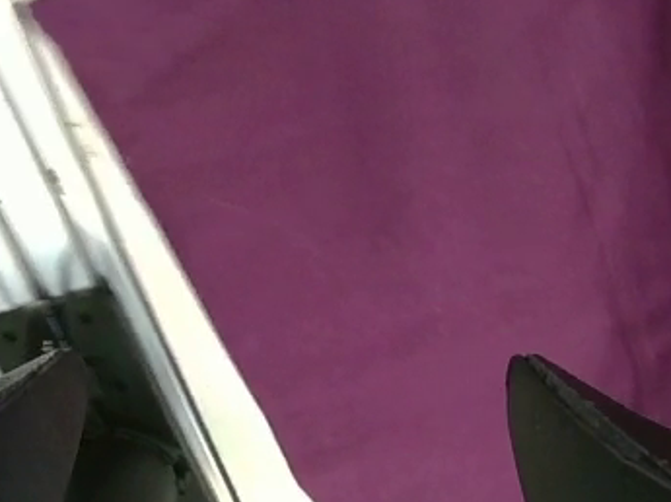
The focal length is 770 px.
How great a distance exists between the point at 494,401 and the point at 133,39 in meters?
0.229

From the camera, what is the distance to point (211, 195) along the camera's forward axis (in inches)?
12.90

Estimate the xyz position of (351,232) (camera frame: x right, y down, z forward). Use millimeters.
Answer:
(7, -8, 333)

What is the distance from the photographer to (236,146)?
31.8cm

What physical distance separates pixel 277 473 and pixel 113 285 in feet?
0.431

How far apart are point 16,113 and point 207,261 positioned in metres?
0.100

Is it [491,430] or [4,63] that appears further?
[491,430]

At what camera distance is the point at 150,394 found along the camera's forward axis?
0.373m

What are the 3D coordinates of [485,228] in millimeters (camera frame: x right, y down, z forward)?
(64, -9, 330)

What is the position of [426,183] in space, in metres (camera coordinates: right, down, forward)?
(0.038, -0.028, 0.322)

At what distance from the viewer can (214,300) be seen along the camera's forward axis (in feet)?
1.145

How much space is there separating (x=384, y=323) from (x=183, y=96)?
0.437 ft

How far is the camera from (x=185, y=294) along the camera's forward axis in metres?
0.349

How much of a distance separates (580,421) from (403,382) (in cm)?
25.9

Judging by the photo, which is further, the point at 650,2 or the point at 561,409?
the point at 650,2

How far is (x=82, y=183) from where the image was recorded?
0.327m

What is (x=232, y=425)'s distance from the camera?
0.382 metres

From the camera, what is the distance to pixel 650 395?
0.357 m

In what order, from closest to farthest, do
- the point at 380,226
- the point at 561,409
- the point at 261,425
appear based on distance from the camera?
the point at 561,409
the point at 380,226
the point at 261,425

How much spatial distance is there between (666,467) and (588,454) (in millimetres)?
17

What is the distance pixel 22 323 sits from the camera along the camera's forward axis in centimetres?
35.8

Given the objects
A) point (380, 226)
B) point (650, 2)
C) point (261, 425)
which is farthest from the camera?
point (261, 425)
